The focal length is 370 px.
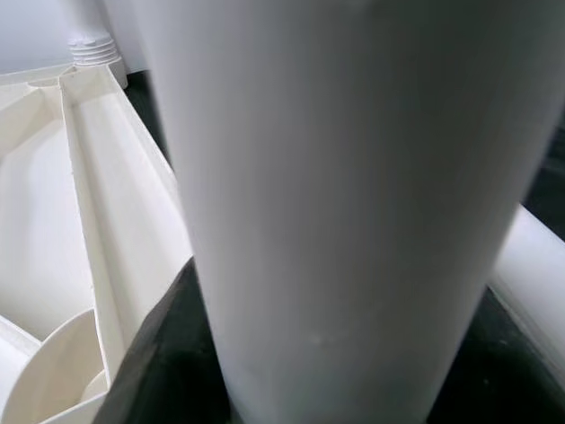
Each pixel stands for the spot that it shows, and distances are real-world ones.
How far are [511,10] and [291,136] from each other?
27mm

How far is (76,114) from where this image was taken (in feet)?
1.283

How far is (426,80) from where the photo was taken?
0.129ft

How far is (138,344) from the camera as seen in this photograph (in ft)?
0.206

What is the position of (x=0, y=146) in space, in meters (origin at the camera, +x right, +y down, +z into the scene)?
(-0.274, -0.063, 0.347)

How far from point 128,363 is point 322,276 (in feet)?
0.119

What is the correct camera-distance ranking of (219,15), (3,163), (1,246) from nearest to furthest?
(219,15) → (1,246) → (3,163)

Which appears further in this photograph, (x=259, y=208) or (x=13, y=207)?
(x=13, y=207)

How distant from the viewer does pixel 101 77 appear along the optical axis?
0.416m

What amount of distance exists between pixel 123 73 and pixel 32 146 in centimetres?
13.3

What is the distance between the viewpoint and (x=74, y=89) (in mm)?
395

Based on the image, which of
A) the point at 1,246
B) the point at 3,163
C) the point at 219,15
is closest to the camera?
the point at 219,15

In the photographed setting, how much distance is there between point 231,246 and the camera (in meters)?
0.054

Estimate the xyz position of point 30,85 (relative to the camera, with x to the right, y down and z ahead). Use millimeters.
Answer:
(-279, -139, 394)

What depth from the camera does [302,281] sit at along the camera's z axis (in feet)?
0.172

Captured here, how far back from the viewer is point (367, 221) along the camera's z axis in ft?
0.153

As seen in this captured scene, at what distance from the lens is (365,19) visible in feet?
0.123

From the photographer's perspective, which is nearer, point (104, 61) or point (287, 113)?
point (287, 113)

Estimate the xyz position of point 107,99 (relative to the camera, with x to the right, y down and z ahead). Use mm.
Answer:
(-208, -133, 424)

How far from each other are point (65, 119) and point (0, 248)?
0.529 ft

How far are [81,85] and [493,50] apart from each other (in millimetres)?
460

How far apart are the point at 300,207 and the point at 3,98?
0.495 m
